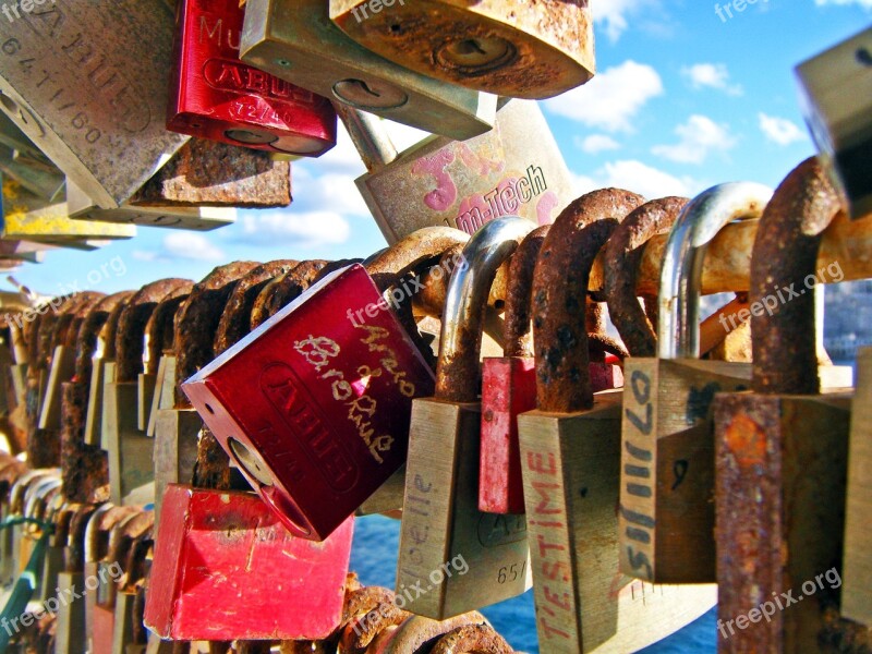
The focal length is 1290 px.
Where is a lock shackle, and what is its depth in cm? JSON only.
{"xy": [786, 273], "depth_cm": 21.0}
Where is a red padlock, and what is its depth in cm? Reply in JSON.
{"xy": [325, 390], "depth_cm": 27.9}
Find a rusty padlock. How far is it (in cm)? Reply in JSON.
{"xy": [456, 459], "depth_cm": 26.0}
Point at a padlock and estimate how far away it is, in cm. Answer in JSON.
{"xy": [784, 450], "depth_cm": 20.2}
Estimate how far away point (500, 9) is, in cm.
24.2
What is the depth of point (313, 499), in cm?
27.8
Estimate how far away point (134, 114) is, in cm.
38.5
